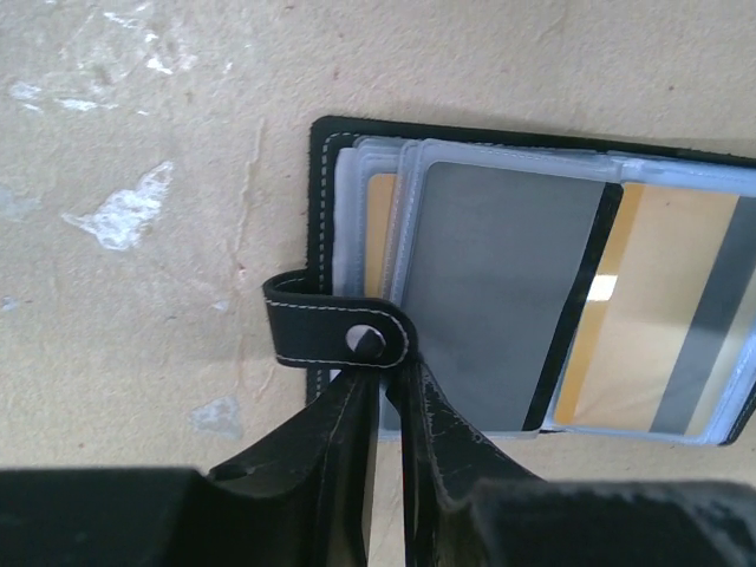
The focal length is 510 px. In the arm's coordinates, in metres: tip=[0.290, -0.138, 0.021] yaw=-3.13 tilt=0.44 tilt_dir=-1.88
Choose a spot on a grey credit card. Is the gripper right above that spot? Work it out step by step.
Grey credit card: pixel (500, 284)
Spot straight below the gripper: (386, 343)
Error right in the image ≈ 0.032 m
Error up in the image ≈ 0.024 m
Image right, in the arm's axes = (cos(yaw), sin(yaw)) = (cos(-3.13), sin(-3.13)) = (-1.000, -0.012)
Image up, in the arm's axes = (-sin(yaw), cos(yaw)) = (0.012, -1.000)
Move = error right × image right + error up × image up = 0.032 × (-1.000, -0.012) + 0.024 × (0.012, -1.000) = (-0.032, -0.024) m
Goal = tip + move = (0.290, -0.138) + (-0.032, -0.024) = (0.258, -0.162) m
Length of the move = √((-0.032)² + (-0.024)²) = 0.040 m
Lined up (within 0.02 m)? 0.040 ≥ 0.02, so no
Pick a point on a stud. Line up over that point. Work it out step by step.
Stud: pixel (358, 338)
Spot straight below the gripper: (386, 343)
Error right in the image ≈ -0.009 m
Error up in the image ≈ 0.015 m
Image right, in the arm's axes = (cos(yaw), sin(yaw)) = (cos(-3.13), sin(-3.13)) = (-1.000, -0.012)
Image up, in the arm's axes = (-sin(yaw), cos(yaw)) = (0.012, -1.000)
Move = error right × image right + error up × image up = -0.009 × (-1.000, -0.012) + 0.015 × (0.012, -1.000) = (0.009, -0.015) m
Goal = tip + move = (0.290, -0.138) + (0.009, -0.015) = (0.299, -0.153) m
Length of the move = √(0.009² + (-0.015)²) = 0.017 m
Lined up already (within 0.02 m)? 0.017 < 0.02, so yes
